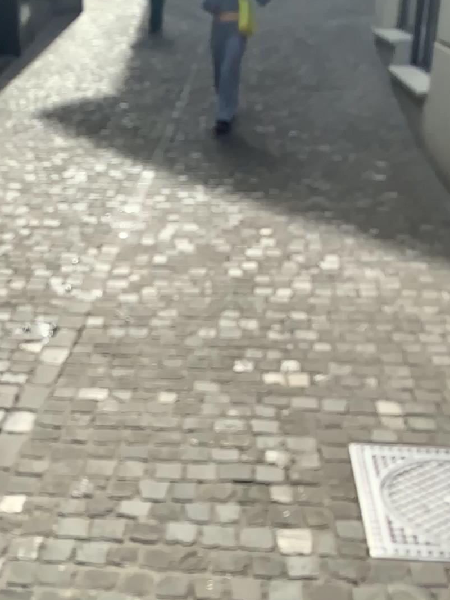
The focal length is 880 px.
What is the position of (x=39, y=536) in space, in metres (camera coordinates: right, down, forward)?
(-0.53, 0.68, 2.50)

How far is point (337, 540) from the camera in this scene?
8.27ft

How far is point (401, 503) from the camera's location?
2707mm

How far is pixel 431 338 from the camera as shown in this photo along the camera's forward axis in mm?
3830

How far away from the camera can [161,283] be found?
4.45 m

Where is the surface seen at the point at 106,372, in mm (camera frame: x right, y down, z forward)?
(-473, 291, 3493)

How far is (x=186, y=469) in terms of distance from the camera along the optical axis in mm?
2848

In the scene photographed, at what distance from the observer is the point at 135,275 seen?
14.9 feet

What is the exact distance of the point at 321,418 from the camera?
319 cm

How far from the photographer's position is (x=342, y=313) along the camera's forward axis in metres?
4.09

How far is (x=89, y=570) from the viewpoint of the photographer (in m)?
2.37

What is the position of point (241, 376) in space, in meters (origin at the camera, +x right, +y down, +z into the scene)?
(0.06, 0.30, 3.49)
